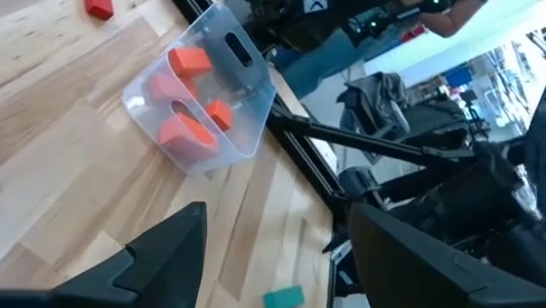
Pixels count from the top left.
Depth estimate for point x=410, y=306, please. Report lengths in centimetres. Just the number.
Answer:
7.8
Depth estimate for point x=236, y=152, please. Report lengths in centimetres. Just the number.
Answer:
37.1
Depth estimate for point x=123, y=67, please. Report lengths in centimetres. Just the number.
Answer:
38.8
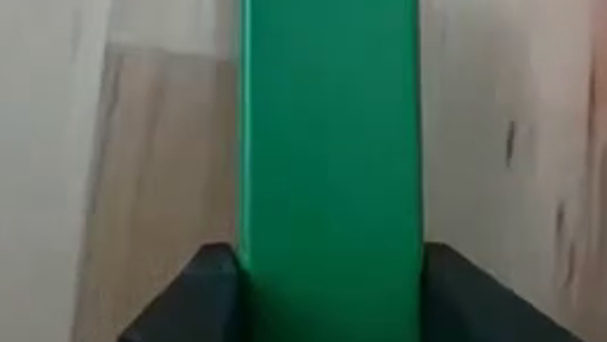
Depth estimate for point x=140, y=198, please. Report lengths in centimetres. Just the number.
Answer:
11.2
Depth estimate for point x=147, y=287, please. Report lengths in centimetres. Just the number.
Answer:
11.2
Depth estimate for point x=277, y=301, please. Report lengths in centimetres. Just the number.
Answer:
8.9
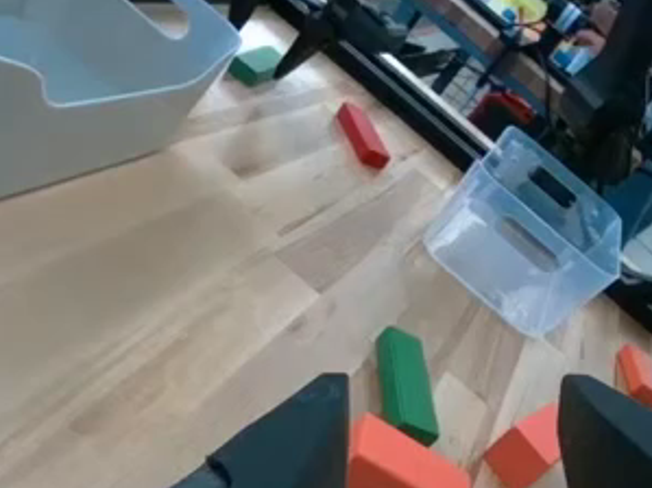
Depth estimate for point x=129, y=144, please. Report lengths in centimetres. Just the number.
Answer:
39.4
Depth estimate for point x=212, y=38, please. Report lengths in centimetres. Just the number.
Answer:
42.9
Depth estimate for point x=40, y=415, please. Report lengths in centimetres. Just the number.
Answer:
26.3
